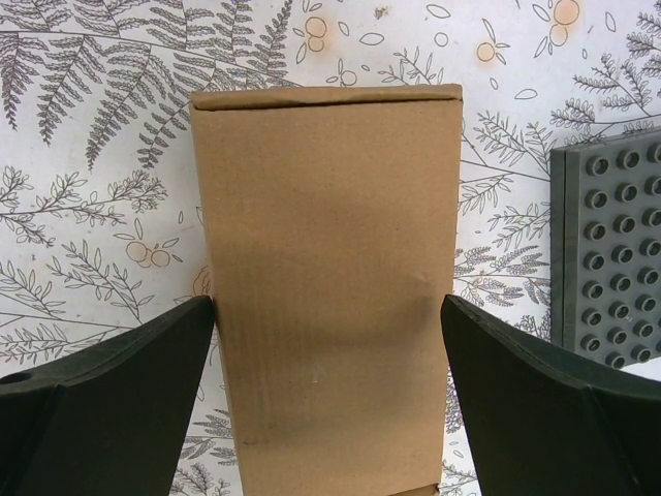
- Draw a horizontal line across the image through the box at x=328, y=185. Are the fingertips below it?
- Yes.
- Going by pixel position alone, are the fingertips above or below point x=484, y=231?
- In the camera image, the fingertips are below point x=484, y=231.
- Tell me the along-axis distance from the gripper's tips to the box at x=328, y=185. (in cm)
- The forward offset of the box at x=328, y=185 from the gripper's fingertips along the tool axis is 2.3 centimeters.
